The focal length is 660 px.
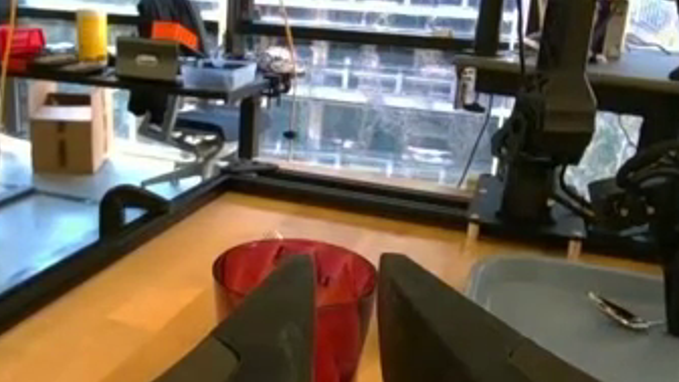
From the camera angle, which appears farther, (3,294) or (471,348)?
(3,294)

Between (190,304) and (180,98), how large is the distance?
175.7 centimetres

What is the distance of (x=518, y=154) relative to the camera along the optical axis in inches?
28.55

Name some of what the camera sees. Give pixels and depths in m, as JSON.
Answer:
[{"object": "tray floor", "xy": [542, 306], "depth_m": 0.607}]

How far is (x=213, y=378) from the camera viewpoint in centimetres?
6.5

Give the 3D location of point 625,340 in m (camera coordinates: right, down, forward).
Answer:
(0.234, 0.123, 0.564)

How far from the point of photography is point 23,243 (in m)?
2.44

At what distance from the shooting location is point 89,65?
6.994 ft

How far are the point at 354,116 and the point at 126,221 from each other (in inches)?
99.72

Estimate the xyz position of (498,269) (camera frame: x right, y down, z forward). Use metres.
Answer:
(0.148, 0.074, 0.636)

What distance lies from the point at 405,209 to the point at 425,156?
2417mm

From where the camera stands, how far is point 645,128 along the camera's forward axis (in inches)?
43.91

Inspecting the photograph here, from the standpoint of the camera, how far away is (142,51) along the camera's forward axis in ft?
6.62

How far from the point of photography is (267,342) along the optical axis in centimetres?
7.3

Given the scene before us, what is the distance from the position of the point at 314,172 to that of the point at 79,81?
146.4cm

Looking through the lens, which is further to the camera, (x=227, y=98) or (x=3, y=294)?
(x=227, y=98)

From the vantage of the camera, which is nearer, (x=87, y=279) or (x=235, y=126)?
(x=87, y=279)

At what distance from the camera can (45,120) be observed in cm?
289.5
